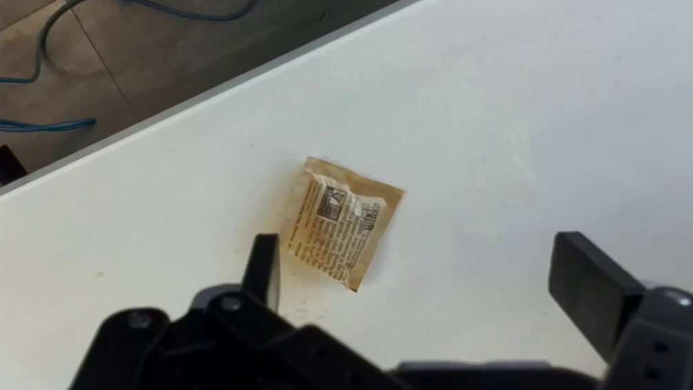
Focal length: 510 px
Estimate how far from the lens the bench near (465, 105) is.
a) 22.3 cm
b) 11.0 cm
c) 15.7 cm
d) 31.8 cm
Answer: a
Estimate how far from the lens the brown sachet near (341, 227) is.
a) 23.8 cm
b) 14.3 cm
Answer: a
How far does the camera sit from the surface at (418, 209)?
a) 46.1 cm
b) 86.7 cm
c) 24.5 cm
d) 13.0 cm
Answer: c
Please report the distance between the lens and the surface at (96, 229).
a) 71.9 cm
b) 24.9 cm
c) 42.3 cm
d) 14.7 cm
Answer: b
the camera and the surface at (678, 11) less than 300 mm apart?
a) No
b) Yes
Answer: b
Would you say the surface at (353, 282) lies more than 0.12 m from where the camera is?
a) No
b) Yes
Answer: b
